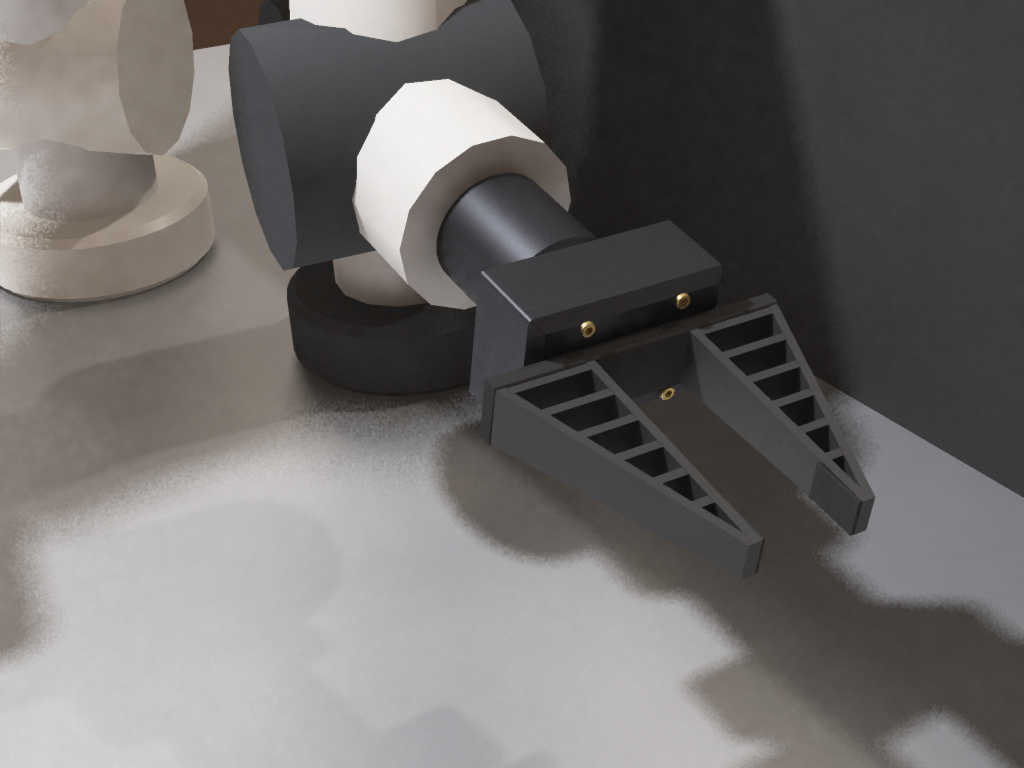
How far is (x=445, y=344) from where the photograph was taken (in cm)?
76.4

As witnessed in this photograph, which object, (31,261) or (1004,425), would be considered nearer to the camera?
(1004,425)

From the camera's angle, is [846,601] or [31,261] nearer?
[846,601]

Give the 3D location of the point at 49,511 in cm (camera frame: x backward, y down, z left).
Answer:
(-71.4, 5.2, 18.9)

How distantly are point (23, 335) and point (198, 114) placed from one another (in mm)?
287

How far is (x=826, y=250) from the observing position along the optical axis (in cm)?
73.7

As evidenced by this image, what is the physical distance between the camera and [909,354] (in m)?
0.713

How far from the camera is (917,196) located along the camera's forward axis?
2.228 ft

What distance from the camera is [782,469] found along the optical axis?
1.632 feet

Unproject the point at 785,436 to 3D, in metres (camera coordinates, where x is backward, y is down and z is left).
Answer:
(-0.492, 0.015, -0.077)

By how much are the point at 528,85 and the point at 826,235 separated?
0.638 feet

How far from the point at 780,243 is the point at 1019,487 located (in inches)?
6.02

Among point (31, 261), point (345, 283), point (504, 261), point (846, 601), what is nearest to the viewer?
point (504, 261)

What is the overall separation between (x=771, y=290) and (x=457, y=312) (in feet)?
0.462

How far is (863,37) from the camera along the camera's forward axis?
26.62 inches

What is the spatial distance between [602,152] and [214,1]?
3.035m

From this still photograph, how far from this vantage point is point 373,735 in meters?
0.585

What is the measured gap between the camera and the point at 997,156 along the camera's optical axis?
636 millimetres

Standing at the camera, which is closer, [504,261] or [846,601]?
[504,261]

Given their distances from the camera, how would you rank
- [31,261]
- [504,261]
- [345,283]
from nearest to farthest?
[504,261] → [345,283] → [31,261]

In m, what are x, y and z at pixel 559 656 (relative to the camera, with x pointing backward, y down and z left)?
(-0.615, 0.096, -0.017)

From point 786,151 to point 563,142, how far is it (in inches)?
6.99

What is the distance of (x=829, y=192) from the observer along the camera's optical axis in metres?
0.724
